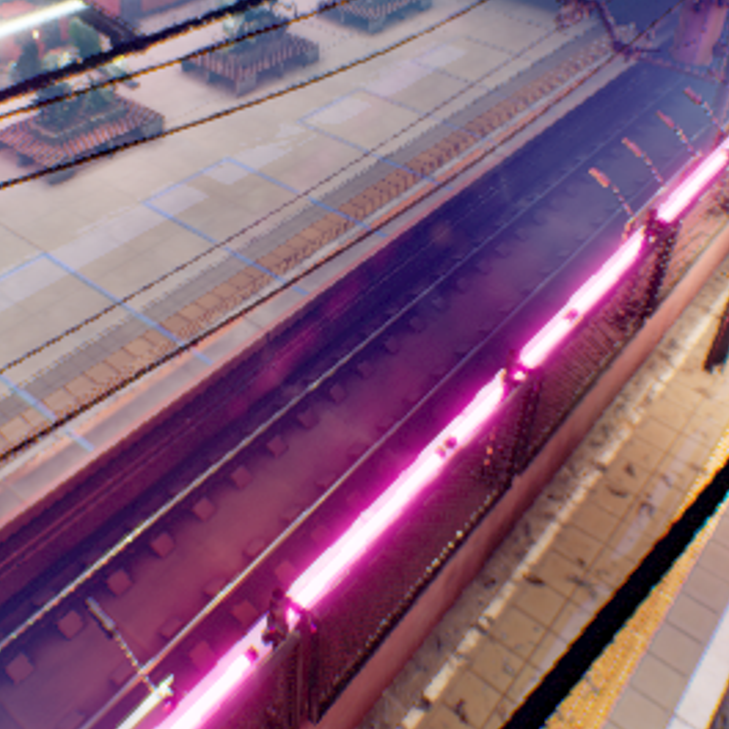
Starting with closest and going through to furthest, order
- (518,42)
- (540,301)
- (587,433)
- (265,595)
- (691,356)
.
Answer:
(587,433) → (691,356) → (265,595) → (540,301) → (518,42)

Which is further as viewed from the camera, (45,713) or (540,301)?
(540,301)

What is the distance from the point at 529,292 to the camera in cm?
2226

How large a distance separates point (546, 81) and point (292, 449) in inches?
673

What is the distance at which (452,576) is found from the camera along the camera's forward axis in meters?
7.17

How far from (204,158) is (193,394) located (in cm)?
884

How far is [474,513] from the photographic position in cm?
683

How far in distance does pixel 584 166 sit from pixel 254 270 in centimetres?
1205

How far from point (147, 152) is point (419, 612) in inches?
783

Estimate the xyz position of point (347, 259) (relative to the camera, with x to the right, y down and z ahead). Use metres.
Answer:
(-0.42, -2.62, 20.94)

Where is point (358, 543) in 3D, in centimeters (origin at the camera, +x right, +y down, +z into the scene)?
(-6, 132, 705)

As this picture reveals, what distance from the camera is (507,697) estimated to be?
23.3 ft

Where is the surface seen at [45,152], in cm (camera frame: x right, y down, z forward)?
(-849, -569, 2245)

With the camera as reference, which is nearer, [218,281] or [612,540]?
[612,540]

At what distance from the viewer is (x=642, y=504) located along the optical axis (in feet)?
27.9

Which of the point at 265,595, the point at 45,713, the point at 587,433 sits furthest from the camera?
the point at 265,595

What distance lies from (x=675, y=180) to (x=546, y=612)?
8.56m

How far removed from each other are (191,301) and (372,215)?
5529 millimetres

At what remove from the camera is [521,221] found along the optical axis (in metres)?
24.5

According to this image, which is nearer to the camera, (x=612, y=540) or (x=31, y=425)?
(x=612, y=540)

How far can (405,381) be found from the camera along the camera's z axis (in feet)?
65.2

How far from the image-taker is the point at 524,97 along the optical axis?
27728 millimetres

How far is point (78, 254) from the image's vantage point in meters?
20.4
